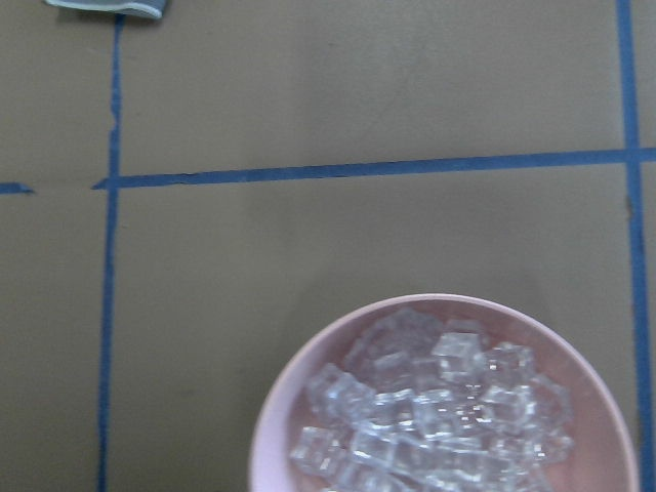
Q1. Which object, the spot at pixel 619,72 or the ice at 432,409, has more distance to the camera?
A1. the spot at pixel 619,72

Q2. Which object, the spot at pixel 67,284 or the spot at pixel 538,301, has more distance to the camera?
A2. the spot at pixel 67,284

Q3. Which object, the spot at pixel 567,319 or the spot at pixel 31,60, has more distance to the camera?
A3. the spot at pixel 31,60

